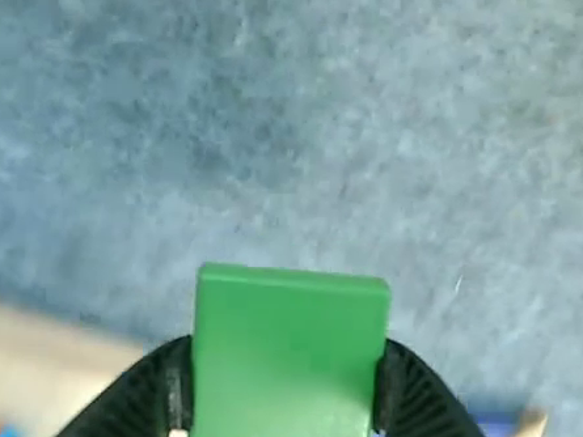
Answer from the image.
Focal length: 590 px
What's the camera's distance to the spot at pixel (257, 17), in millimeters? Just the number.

166

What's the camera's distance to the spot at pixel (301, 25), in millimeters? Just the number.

167

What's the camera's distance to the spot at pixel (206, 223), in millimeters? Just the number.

172

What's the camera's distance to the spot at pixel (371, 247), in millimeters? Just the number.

177

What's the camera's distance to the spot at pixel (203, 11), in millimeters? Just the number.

165

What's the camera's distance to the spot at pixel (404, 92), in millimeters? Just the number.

172

